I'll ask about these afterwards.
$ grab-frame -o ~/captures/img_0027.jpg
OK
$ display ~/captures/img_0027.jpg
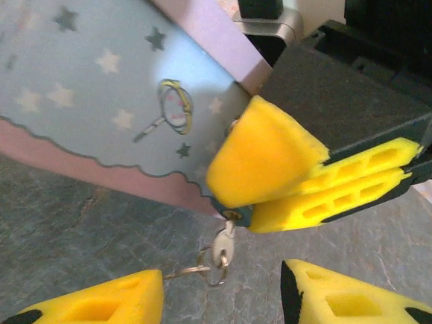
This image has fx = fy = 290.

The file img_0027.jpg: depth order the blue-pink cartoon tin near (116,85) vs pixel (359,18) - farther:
pixel (359,18)
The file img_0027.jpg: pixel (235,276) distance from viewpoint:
22.0 centimetres
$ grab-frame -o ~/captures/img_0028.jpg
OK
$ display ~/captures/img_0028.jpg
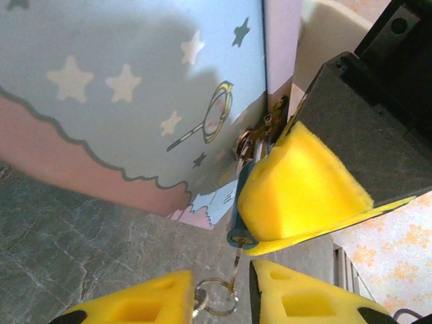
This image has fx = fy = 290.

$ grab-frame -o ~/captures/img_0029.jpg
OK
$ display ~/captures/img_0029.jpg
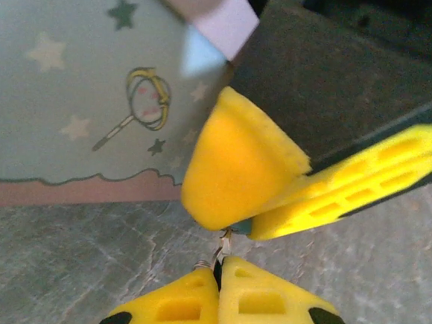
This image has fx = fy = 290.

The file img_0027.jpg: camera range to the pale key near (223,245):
10.4 centimetres
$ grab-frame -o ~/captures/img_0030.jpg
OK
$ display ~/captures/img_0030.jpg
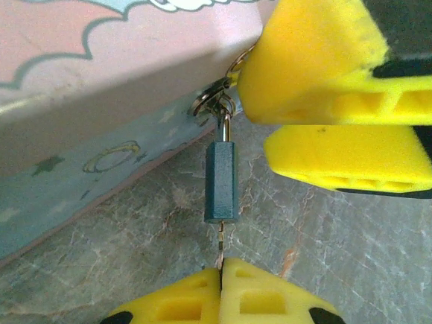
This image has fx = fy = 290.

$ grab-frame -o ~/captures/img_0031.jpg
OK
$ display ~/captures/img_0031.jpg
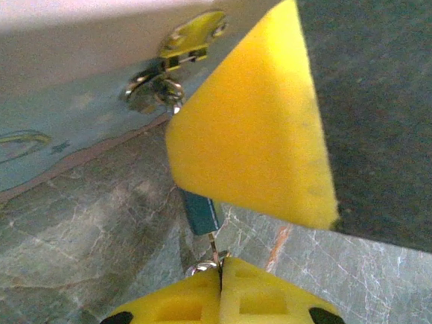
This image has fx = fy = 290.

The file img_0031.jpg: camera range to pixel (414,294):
18.0 centimetres
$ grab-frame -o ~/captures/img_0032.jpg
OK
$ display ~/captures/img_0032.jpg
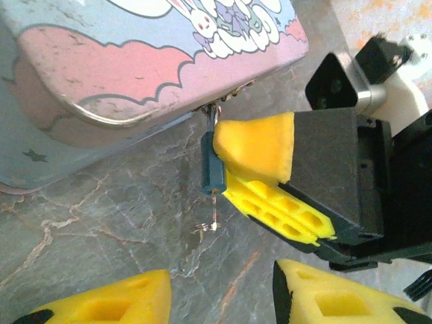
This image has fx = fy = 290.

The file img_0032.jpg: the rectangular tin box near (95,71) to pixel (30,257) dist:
8.1 centimetres
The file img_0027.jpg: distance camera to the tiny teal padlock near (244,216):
11.0 centimetres
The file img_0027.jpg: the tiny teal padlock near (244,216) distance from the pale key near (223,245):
1.4 centimetres
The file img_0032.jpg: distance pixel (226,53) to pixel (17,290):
11.3 centimetres
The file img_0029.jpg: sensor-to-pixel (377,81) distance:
6.2 centimetres
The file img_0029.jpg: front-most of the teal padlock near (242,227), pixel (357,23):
pixel (357,23)
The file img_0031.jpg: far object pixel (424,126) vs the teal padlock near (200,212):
the teal padlock near (200,212)
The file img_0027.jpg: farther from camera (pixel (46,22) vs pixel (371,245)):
pixel (371,245)
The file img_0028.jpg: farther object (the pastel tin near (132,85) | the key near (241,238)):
the key
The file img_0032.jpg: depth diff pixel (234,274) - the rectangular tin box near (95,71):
11.4 centimetres
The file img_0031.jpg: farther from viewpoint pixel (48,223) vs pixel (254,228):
pixel (254,228)
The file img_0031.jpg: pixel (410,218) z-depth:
3.7 centimetres
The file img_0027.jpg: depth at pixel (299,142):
8.9 centimetres
